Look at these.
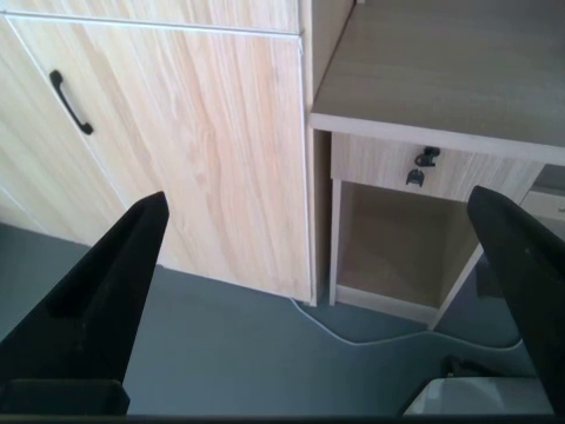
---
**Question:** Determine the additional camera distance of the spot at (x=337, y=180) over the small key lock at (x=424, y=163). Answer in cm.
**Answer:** approx. 12.0 centimetres

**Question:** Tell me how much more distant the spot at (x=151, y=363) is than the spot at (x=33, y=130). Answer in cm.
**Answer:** approx. 27.8 centimetres

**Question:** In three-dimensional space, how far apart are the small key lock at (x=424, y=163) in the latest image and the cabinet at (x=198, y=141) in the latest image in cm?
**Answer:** approx. 35.9 centimetres

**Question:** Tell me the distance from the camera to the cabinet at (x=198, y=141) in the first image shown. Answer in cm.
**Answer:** approx. 65.0 centimetres

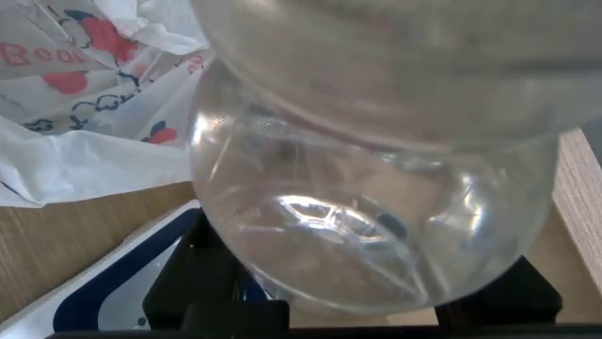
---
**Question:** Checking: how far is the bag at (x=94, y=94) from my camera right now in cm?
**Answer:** approx. 22.2 centimetres

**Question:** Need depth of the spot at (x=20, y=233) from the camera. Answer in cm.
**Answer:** approx. 16.8 centimetres

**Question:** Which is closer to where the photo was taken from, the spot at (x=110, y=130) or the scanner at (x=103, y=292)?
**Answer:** the scanner at (x=103, y=292)

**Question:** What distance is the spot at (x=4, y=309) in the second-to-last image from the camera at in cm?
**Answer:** approx. 117.4 centimetres

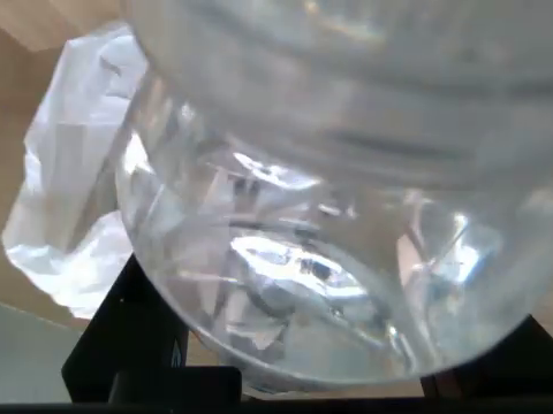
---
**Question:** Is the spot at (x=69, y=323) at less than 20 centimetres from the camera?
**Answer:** no

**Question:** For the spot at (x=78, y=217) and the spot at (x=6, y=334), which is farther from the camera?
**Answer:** the spot at (x=6, y=334)

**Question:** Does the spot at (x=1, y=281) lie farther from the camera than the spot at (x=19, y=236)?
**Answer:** yes

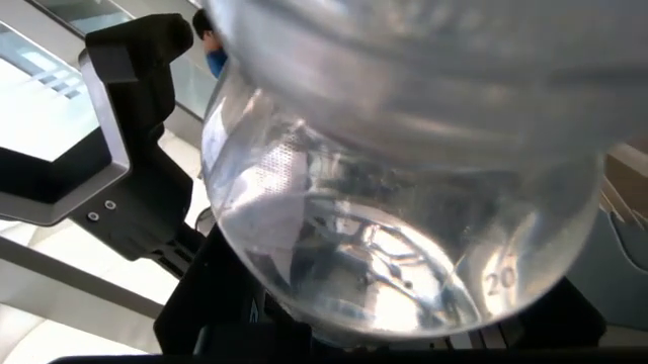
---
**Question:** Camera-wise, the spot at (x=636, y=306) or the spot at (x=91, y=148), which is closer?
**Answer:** the spot at (x=91, y=148)

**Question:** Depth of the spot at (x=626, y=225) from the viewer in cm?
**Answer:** approx. 102.1 centimetres

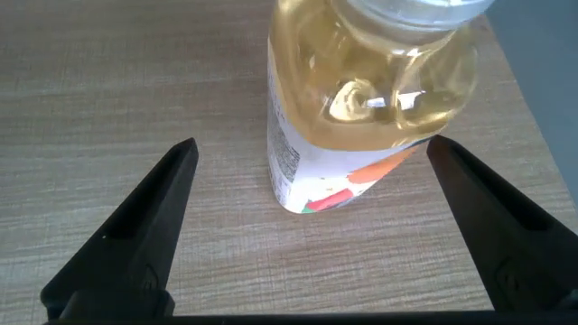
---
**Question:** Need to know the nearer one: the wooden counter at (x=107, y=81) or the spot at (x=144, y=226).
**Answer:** the spot at (x=144, y=226)

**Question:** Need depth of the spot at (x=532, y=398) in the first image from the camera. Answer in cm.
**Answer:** approx. 72.0 centimetres

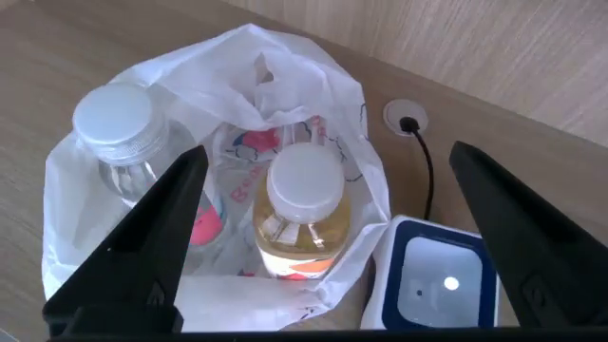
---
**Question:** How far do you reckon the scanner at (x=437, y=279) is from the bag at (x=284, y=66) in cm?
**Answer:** approx. 22.5 centimetres

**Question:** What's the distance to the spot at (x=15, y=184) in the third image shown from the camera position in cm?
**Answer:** approx. 56.7 centimetres

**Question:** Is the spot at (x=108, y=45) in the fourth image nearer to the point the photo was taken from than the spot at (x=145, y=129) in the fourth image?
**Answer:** yes

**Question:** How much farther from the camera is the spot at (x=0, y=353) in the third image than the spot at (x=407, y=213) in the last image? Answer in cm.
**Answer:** 108.0 centimetres

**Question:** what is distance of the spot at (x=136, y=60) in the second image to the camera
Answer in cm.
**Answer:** approx. 25.7 centimetres

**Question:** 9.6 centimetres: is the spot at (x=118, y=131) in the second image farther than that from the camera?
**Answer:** yes

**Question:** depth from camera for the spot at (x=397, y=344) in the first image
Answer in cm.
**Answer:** approx. 102.8 centimetres

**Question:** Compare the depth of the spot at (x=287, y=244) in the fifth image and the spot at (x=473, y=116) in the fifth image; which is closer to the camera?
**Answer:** the spot at (x=287, y=244) in the fifth image

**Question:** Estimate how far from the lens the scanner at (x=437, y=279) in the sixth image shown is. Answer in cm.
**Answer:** approx. 23.3 centimetres

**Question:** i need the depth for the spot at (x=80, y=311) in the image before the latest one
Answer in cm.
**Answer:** approx. 5.6 centimetres

